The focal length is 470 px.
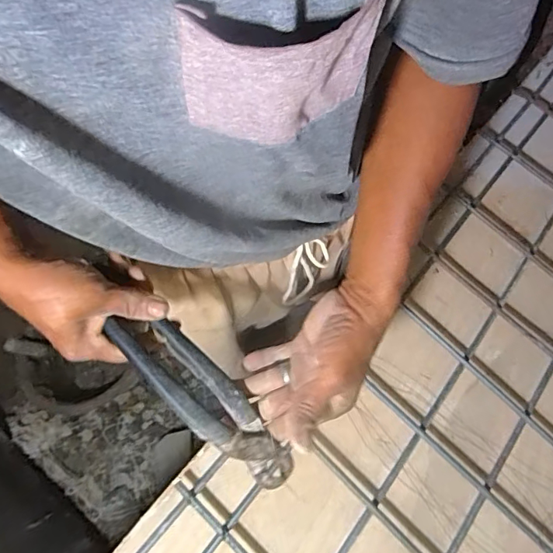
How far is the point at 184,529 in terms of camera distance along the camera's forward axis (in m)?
0.581

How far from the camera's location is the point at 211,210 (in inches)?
13.37

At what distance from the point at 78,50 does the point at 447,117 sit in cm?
25.7

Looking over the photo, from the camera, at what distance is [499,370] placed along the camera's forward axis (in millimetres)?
616

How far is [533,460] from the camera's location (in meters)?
0.573

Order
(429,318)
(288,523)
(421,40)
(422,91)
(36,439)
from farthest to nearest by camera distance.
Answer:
(36,439), (429,318), (288,523), (422,91), (421,40)

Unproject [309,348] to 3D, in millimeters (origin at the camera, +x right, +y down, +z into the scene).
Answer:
(32, 61, 431)

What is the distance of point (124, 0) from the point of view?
0.169 m

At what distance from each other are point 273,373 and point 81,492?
92.8 cm

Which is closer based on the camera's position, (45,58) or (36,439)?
(45,58)

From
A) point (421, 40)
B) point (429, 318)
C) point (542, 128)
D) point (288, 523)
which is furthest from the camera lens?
point (542, 128)

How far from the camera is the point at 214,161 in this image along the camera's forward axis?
29.1 centimetres

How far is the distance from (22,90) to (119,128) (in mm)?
51

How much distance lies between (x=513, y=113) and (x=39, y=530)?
3.599ft

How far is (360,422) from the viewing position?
0.588 m

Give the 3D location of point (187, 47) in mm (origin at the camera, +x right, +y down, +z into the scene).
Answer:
(-35, -94, 187)

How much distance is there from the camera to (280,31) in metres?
0.180

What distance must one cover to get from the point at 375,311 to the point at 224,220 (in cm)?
14.1

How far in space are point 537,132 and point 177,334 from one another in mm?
659

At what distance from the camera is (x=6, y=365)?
1369 mm

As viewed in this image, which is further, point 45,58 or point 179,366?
point 179,366

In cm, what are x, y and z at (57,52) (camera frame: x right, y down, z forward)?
(-8.6, -9.1, 19.0)

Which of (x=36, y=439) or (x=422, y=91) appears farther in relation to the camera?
(x=36, y=439)
